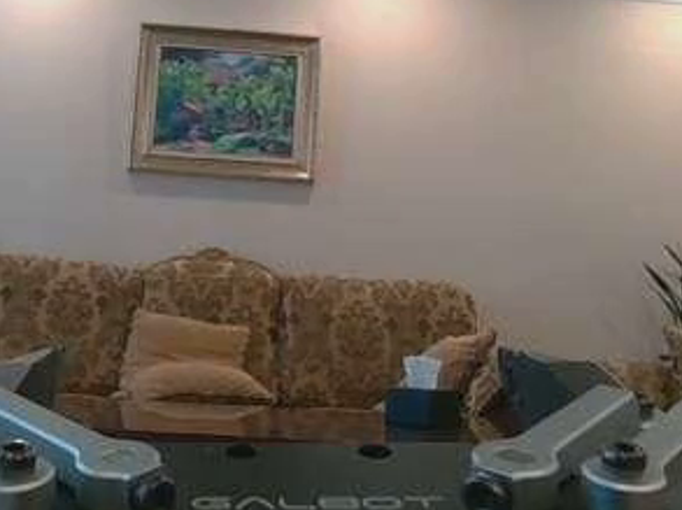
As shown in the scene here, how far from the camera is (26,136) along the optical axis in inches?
147.57

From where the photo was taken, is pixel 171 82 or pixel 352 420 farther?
pixel 171 82

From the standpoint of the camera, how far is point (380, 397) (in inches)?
132.66

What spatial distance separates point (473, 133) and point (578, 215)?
57.4 centimetres

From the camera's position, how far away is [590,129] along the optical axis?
4.173 m

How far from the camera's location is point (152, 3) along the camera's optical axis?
390.4 cm

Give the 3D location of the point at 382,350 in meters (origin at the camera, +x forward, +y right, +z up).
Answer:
(3.555, 0.151, -0.354)

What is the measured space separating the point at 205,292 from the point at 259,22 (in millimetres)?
1269

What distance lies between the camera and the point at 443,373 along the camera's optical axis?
3072 mm

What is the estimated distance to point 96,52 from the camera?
383.8 centimetres

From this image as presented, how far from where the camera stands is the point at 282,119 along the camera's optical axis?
393.8 centimetres

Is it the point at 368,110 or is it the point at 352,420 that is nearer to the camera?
the point at 352,420

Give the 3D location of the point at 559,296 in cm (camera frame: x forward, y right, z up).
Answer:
(405.8, 92.4, -16.8)

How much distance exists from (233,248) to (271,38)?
94.3 cm

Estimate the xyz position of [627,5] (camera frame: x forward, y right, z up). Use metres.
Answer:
(4.284, 1.323, 1.163)

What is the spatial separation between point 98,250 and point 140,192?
301 millimetres

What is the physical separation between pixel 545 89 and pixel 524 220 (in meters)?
0.609

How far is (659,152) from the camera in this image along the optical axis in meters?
4.215

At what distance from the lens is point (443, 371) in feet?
10.118

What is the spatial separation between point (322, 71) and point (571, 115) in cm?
113.6
